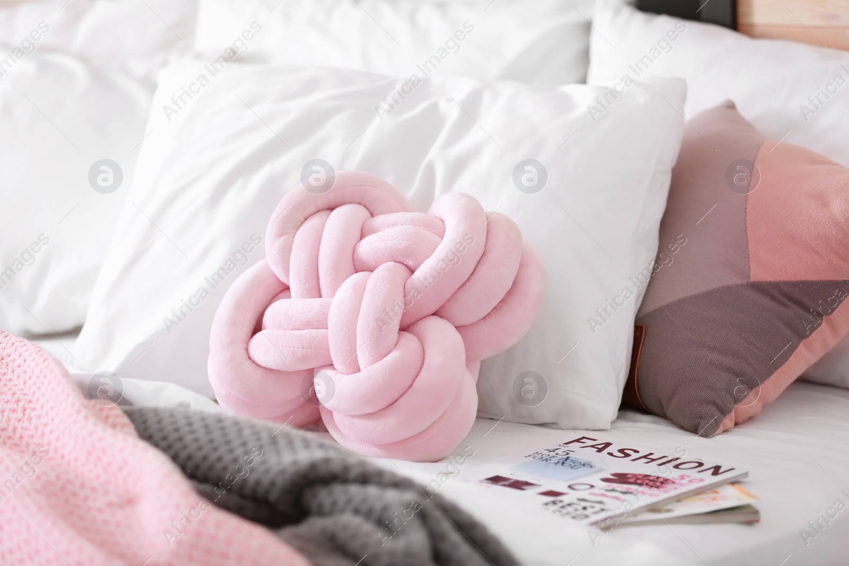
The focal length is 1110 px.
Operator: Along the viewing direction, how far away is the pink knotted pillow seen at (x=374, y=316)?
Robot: Somewhere near 108 cm.
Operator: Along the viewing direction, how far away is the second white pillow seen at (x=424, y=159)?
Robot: Somewhere near 132 cm.
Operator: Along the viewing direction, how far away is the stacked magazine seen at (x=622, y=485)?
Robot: Somewhere near 101 cm.
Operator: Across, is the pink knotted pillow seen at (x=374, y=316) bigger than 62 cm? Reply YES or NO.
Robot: NO.
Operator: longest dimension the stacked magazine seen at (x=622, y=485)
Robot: That's around 26 cm.
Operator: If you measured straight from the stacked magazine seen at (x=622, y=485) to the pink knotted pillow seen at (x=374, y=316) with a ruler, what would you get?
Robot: Just about 28 cm.
